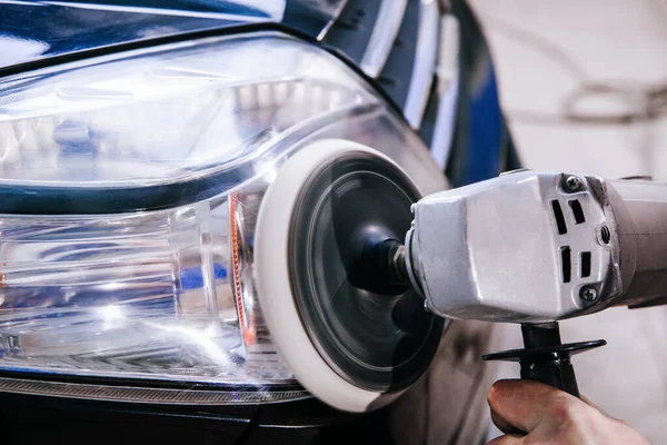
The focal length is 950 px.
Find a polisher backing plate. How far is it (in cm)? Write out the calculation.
Pixel: (321, 269)
Endpoints: (317, 142), (364, 409)
Size in the image = √((364 − 317)² + (409 − 142)²) = 271 px
Actual size ≈ 18.0 cm
Depth = focal length × actual size / size in the image = 950 × 18.0 / 271 = 63.1 cm
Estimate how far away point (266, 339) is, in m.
0.62
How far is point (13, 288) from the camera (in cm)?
59.4
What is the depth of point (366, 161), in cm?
67.4
